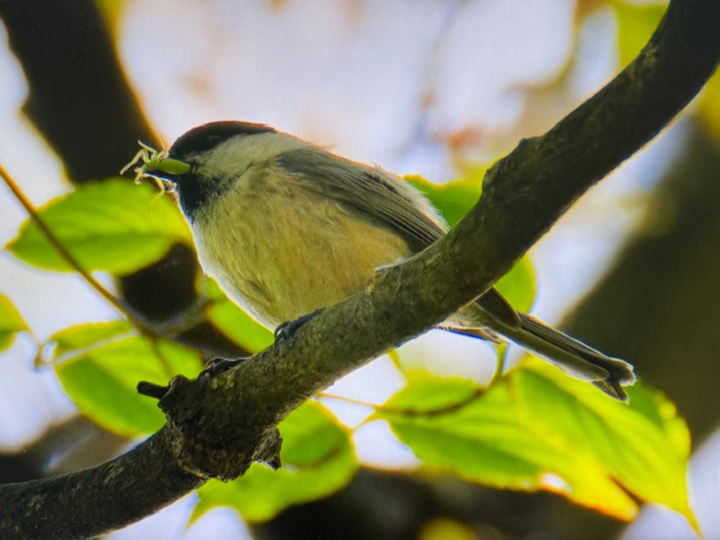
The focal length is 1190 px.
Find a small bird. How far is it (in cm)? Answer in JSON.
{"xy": [328, 237], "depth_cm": 25.8}
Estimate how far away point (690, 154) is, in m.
0.246
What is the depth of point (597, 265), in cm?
26.2
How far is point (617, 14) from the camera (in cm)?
23.8
